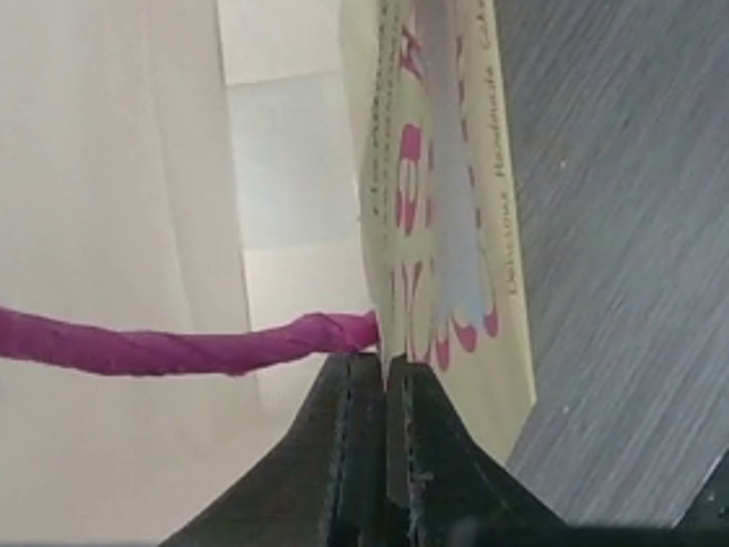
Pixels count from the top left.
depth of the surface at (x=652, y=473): 0.38 metres.
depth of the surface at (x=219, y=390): 0.39 metres.
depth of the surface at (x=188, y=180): 0.39 metres.
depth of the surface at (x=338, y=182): 0.40 metres.
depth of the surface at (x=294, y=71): 0.41 metres.
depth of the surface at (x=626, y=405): 0.38 metres.
